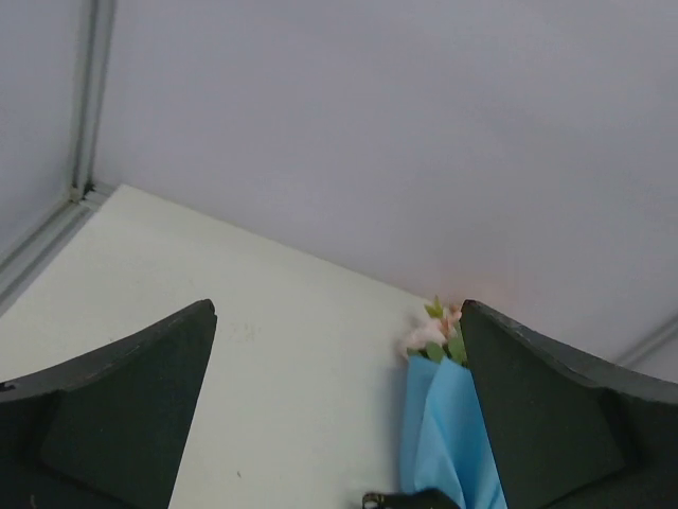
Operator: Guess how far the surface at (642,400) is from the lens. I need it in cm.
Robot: 6.2
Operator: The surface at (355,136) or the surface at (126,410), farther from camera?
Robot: surface at (355,136)
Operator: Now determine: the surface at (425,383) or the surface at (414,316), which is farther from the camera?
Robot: surface at (414,316)
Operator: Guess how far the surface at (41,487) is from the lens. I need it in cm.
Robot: 6.7
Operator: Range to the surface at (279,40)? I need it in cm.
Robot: 58.2
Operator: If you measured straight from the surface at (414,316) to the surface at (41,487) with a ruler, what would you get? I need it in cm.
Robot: 75.2
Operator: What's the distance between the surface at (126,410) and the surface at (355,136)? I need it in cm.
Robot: 62.3
